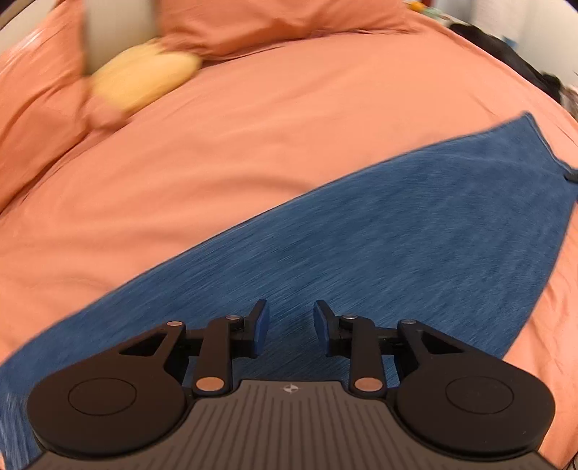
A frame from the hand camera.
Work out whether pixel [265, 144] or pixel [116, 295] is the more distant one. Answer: pixel [265, 144]
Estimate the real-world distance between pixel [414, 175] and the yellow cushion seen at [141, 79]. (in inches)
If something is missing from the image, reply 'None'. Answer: 22.1
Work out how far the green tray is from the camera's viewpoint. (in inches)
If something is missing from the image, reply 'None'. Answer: None
